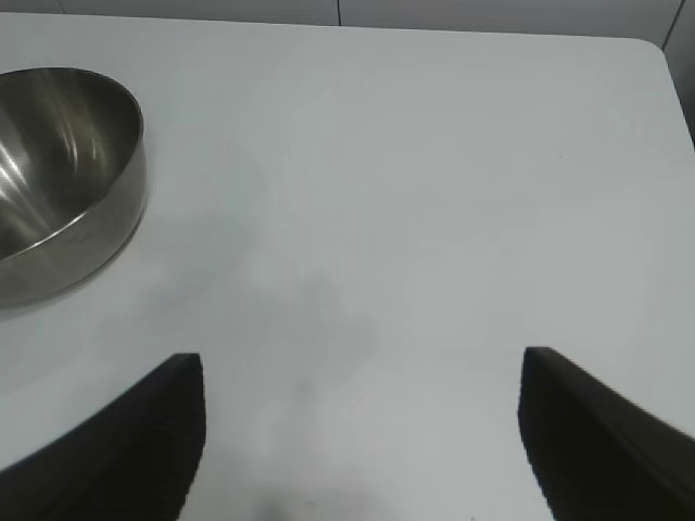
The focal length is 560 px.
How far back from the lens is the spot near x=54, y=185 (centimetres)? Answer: 44.6 cm
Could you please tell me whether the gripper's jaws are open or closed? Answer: The gripper's jaws are open.
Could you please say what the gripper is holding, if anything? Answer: It isn't holding anything.
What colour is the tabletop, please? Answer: White or light grey
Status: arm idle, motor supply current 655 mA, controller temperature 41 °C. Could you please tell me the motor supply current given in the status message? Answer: 655 mA
